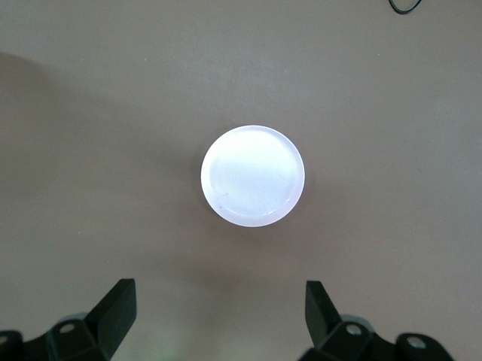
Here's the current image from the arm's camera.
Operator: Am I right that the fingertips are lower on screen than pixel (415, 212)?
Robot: Yes.
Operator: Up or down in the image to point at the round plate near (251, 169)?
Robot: Up.
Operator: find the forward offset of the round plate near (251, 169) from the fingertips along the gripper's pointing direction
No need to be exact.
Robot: 376 millimetres.
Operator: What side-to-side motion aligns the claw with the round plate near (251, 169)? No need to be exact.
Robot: 31 millimetres to the right.
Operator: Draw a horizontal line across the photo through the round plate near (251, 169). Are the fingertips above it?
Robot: No.
